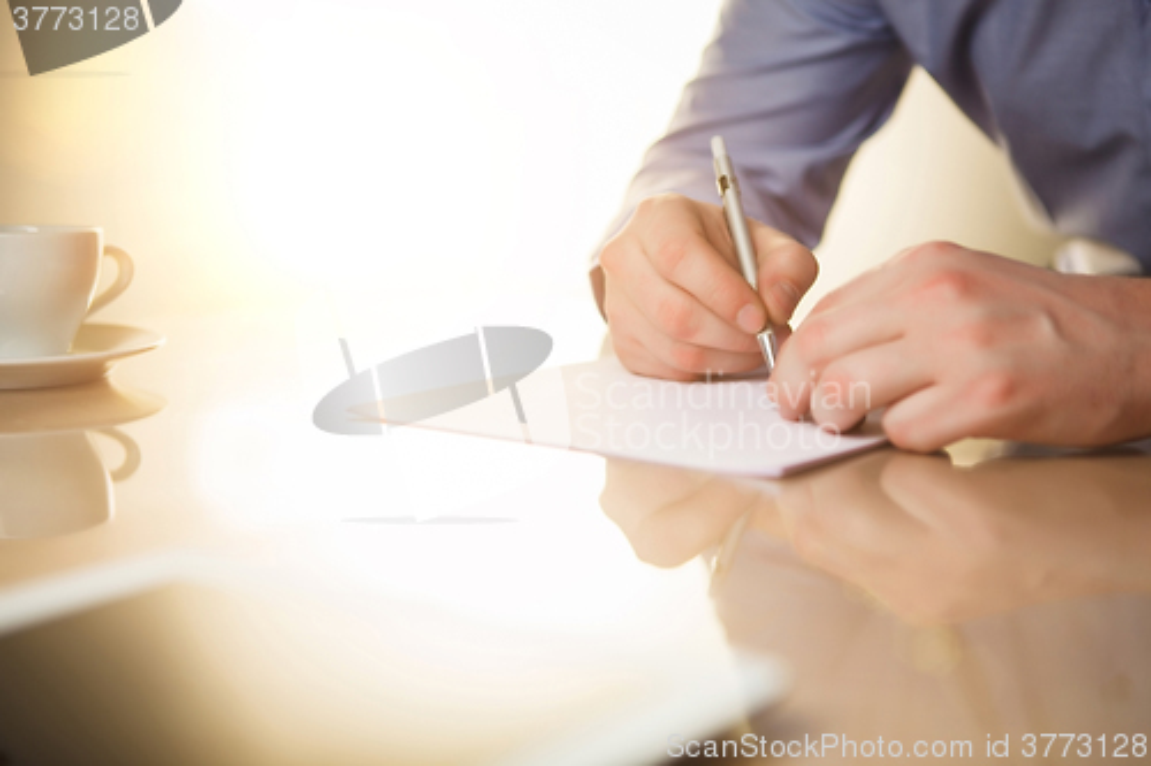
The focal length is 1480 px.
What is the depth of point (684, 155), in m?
1.098
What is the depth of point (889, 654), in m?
0.513
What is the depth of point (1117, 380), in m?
0.688
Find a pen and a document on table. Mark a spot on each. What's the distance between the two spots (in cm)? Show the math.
Pen: pixel (740, 238), depth ≈ 81.5 cm
Document on table: pixel (652, 419), depth ≈ 74.4 cm
Gap across the image ≈ 11.1 cm
Depth gap = 81.5 - 74.4 = 7.1 cm
Distance = √(gap across the image² + depth gap²) = √(11.1² + 7.1²) = 13.2 cm
